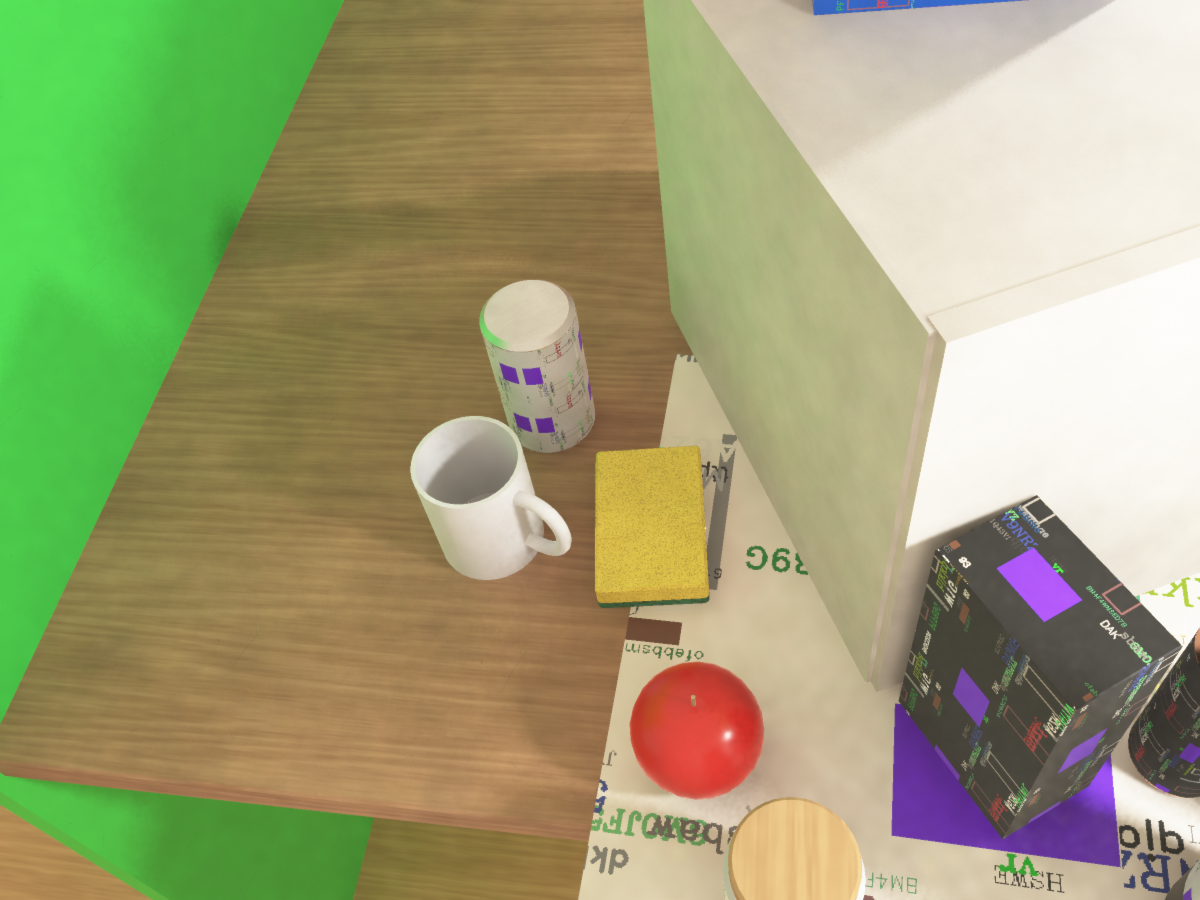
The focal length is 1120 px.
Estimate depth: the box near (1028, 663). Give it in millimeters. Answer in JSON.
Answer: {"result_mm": 511}
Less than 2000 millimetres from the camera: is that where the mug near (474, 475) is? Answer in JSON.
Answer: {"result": true}
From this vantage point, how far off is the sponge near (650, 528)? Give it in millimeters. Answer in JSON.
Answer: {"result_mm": 758}
